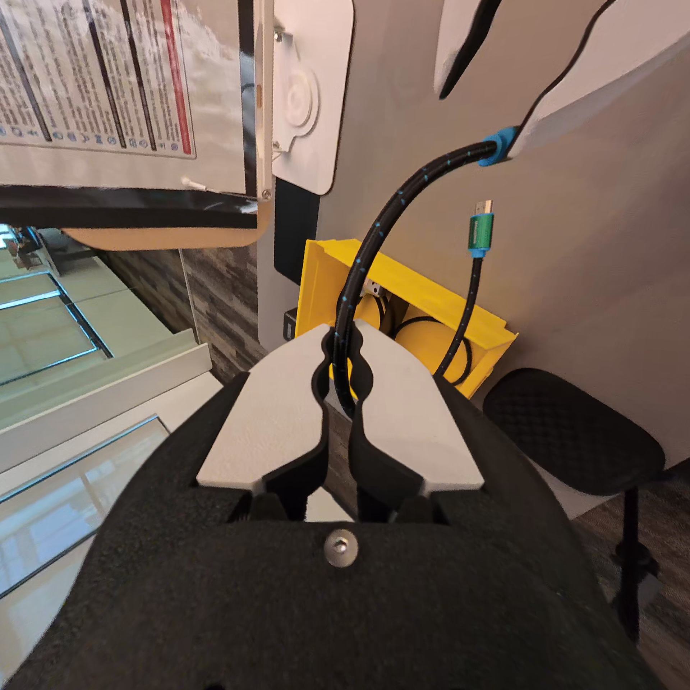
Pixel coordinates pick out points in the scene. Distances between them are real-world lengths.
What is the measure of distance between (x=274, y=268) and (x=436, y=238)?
1.280ft

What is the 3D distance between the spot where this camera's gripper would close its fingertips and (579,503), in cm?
49.1

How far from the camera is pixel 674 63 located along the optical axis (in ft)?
0.726

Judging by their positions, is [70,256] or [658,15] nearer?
[658,15]

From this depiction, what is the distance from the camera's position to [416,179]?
0.362 ft

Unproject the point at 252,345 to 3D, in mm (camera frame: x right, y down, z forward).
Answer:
(-828, 5, 2579)

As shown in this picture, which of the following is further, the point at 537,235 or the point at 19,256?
the point at 19,256

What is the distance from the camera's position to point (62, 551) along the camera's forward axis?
2.170m

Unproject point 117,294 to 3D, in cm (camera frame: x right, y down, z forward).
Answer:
(-339.5, -75.4, 432.4)

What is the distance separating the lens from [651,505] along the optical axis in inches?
39.57

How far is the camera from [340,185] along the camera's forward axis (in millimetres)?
456

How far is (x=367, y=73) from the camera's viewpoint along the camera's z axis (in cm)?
36.4

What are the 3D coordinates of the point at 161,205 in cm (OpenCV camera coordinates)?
(-21.6, -16.4, 34.0)

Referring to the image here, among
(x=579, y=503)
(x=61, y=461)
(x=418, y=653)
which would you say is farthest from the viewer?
(x=61, y=461)

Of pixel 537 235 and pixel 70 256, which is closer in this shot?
pixel 537 235

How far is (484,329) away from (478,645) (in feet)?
1.097

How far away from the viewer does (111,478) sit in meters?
2.582

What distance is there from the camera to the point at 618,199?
270 mm

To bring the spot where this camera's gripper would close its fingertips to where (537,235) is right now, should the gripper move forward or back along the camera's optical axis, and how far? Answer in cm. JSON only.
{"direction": "forward", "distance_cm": 17.6}

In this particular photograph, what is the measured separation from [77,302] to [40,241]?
1.143 metres

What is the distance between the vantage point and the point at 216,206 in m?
0.366

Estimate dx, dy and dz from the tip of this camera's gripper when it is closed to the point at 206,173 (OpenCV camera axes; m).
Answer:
(-0.162, -0.193, 0.196)

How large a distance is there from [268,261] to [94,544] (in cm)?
66.0

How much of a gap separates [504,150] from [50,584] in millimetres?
3362

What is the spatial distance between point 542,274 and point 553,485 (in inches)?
12.48

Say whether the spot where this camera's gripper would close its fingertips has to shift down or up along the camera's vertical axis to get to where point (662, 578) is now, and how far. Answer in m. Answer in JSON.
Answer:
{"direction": "down", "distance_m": 0.878}

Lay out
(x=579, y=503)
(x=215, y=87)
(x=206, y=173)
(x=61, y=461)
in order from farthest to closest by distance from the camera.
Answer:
(x=61, y=461)
(x=579, y=503)
(x=206, y=173)
(x=215, y=87)
